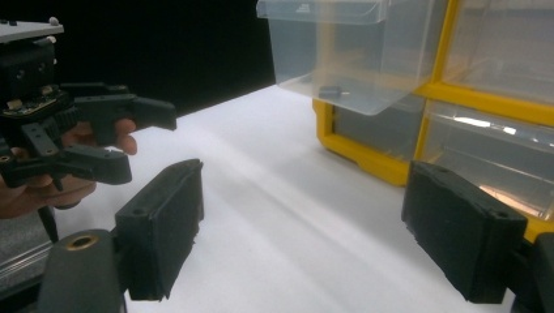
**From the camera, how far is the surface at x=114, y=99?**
Around 25.3 cm.

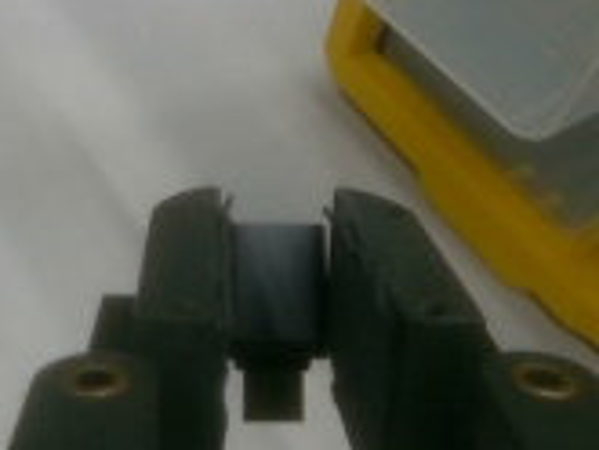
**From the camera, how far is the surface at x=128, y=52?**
Around 33.9 cm.

